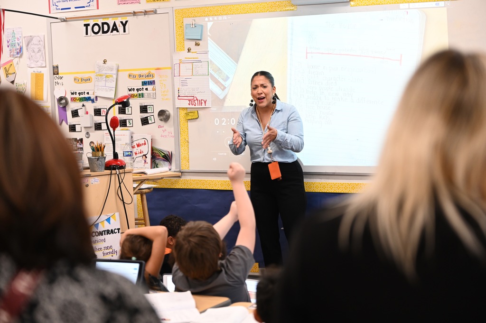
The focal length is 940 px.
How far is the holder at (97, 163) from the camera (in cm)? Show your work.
Endpoints: (88, 161), (105, 161)
Actual size ≈ 11.6 cm
Size in the image = 105 - 88 = 17 px
Depth = focal length · actual size / size in the image = 940 · 11.6 / 17 = 641.4 cm
